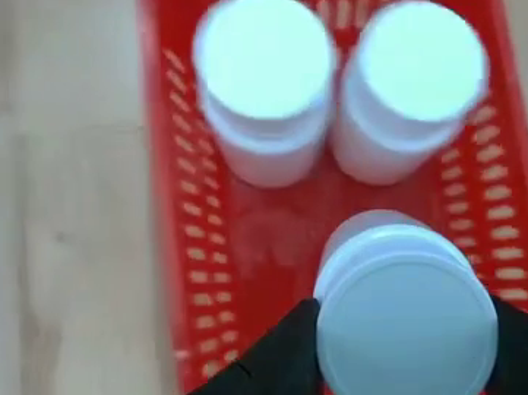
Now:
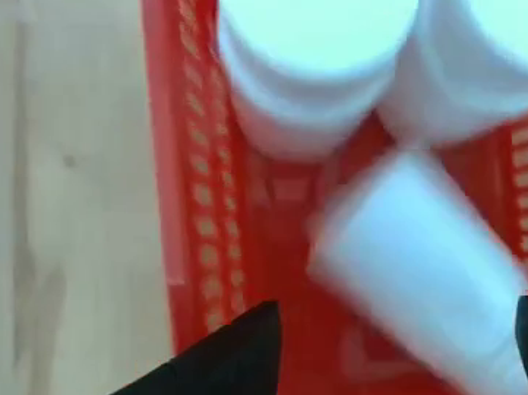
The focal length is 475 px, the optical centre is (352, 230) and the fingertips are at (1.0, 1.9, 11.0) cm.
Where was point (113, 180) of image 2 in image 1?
[98, 248]
